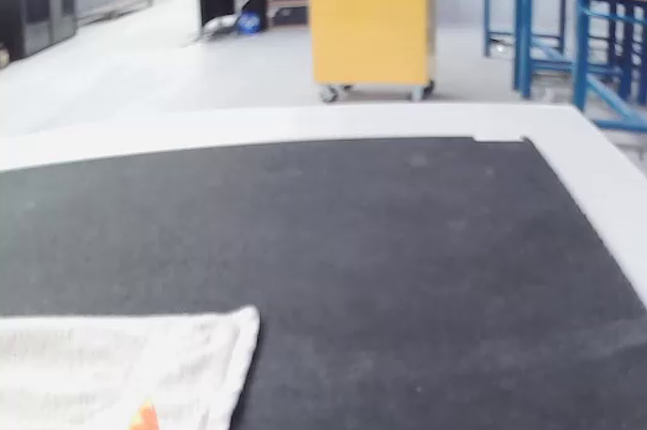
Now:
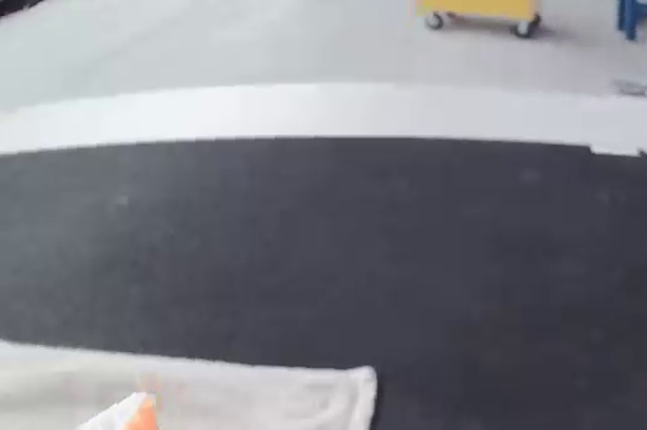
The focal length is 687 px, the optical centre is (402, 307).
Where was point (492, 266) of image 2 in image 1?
[376, 228]
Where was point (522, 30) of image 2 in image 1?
[416, 96]
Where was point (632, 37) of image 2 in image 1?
[528, 96]
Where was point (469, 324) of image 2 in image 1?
[353, 271]
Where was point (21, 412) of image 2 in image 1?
out of view
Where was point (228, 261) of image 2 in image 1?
[121, 242]
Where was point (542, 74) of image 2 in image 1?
hidden
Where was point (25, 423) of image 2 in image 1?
out of view
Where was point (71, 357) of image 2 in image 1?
out of view
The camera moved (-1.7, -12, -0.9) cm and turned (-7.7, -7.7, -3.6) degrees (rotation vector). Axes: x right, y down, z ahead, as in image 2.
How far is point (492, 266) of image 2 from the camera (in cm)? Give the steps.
In image 1: (376, 228)
Lens distortion: small
Corrected for the turn = (376, 228) rotated by (7.7, 7.7, 3.6) degrees = (477, 133)
Disparity in y = 133 - 266 = -133 px
Pixels from centre = 133 - 307 = -174 px
Depth = (focal length * move down - pixels from centre * move ahead) / disparity = (687 * (-12) - (-174) * (-0.9)) / (-133) = (-8244 - 156.6) / (-133) = -8400.6 / (-133) = 63.2 cm
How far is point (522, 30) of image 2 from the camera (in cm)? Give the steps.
In image 1: (416, 96)
Lens distortion: too large to triangulate
Depth ~ 365.8 cm
